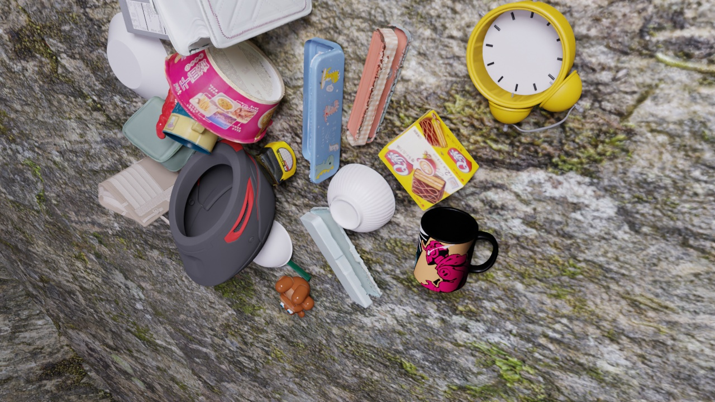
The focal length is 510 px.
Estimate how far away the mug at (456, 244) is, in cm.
75.5
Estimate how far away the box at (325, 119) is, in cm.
77.2
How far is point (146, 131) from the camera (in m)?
0.950
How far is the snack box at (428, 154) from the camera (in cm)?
70.5
